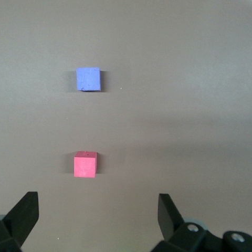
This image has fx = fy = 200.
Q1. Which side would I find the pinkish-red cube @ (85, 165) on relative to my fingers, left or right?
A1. Left.

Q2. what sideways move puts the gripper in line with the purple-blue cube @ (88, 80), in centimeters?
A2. 5.1 centimeters to the left.

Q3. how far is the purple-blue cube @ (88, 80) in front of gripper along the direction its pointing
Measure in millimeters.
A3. 390 millimeters.

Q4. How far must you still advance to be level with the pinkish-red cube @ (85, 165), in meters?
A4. 0.406 meters.

